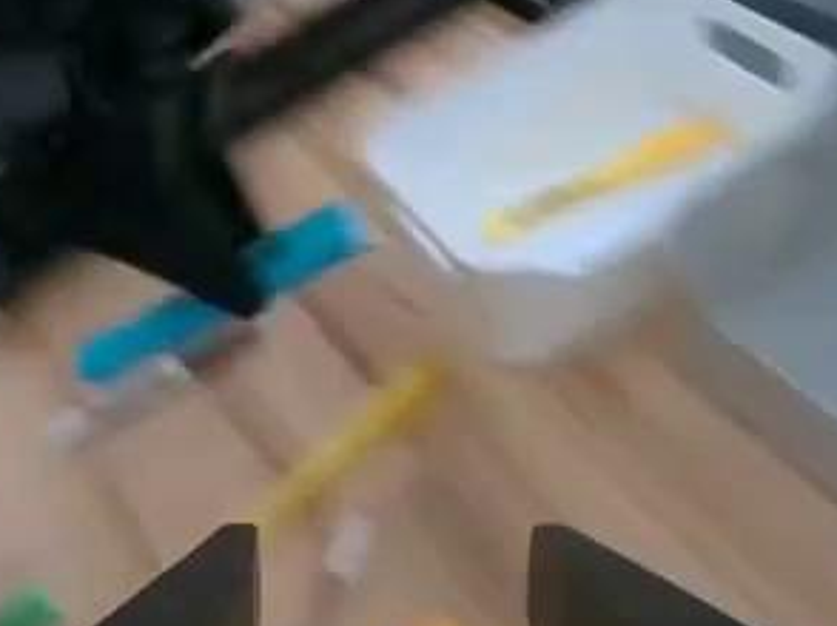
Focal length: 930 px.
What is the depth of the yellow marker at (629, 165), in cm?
50.5
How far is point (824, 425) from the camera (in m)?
0.348
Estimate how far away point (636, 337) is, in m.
0.452
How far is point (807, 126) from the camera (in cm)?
39.3
